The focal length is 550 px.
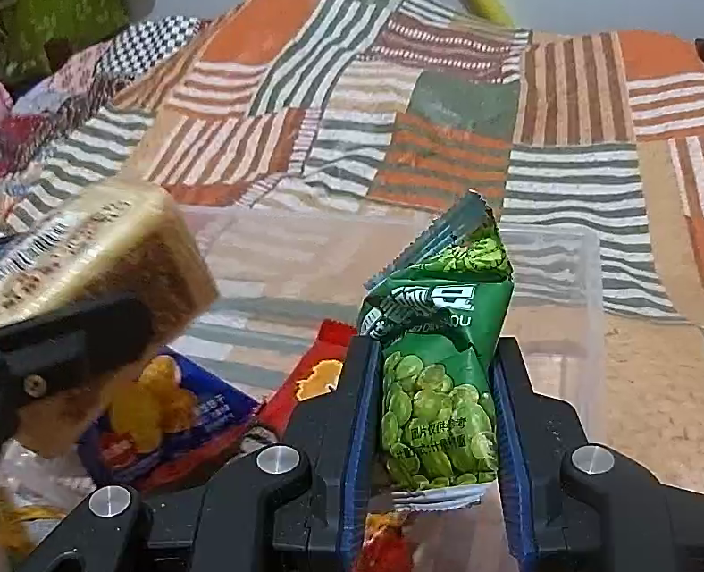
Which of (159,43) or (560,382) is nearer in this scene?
(560,382)

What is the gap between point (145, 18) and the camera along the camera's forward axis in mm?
1667

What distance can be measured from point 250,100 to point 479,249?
55.0 cm

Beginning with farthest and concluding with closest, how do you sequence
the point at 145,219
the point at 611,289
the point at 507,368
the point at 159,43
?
the point at 159,43
the point at 611,289
the point at 145,219
the point at 507,368

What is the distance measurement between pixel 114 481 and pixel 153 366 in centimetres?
5.3

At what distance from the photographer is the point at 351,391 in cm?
10.0

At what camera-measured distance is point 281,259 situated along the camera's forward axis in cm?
35.2

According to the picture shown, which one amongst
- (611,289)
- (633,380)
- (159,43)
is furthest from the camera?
(159,43)

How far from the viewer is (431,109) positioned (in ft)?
1.752

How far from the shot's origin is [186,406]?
23.0cm

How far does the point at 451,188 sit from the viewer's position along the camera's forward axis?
1.571ft

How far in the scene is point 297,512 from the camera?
3.01 inches

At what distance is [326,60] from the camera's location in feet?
2.007

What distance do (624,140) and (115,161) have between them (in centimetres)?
54.8

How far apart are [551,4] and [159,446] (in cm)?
151.1

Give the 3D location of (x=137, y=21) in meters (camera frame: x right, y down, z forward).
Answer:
(-0.787, -0.892, 1.683)

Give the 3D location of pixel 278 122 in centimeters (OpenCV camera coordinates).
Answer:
(-8.0, -16.8, 55.9)

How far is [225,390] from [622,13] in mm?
1510

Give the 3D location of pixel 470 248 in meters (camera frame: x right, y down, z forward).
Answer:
(0.026, -0.008, 0.118)

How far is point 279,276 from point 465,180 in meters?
0.227

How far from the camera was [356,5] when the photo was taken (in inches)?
28.03

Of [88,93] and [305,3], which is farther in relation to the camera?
[88,93]
